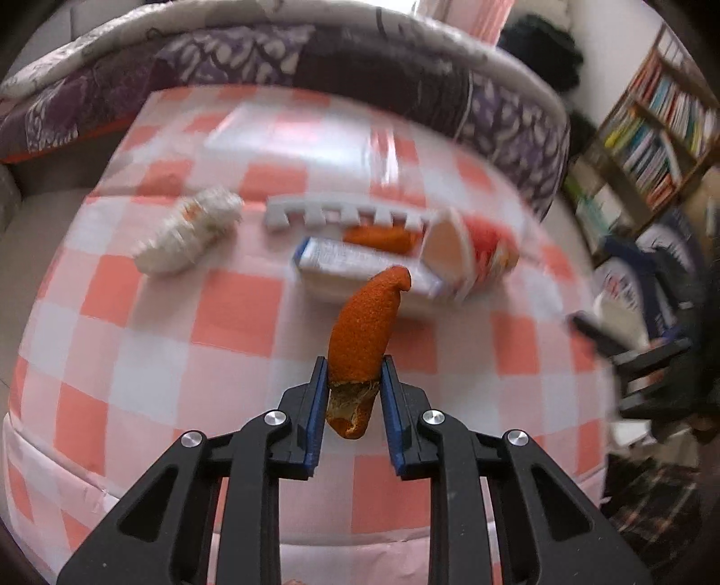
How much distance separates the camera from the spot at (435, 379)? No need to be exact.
7 in

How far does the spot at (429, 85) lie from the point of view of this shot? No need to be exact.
13 in

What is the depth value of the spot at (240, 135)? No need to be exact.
10 in

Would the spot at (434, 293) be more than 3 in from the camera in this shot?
Yes

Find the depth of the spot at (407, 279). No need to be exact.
5 in

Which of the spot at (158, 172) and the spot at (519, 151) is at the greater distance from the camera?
The spot at (519, 151)

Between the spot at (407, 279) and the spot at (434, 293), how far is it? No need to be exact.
2 in

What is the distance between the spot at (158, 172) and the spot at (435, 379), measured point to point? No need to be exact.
12 in

